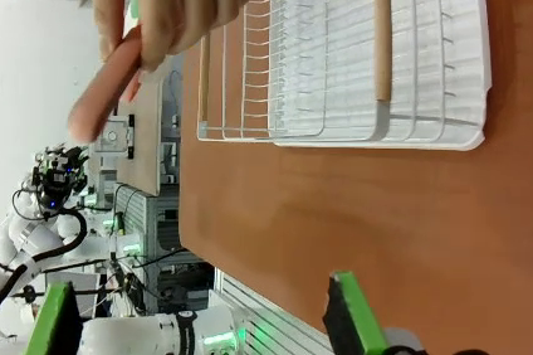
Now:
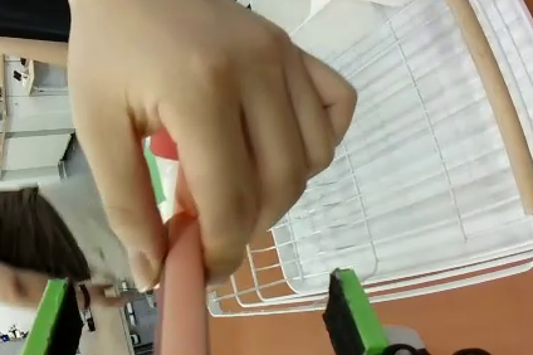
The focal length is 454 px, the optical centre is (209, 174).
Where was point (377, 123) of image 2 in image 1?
[358, 21]
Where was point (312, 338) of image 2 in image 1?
[276, 184]
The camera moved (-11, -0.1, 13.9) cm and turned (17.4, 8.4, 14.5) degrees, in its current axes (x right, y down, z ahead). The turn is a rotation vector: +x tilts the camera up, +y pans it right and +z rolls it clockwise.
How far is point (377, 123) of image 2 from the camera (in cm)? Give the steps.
Same point in image 1: (358, 21)
Lens distortion: too large to triangulate
Estimated depth ≈ 48.1 cm
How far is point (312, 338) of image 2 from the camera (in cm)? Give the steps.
Same point in image 1: (276, 184)
Lens distortion: too large to triangulate
Estimated depth ≈ 60.4 cm
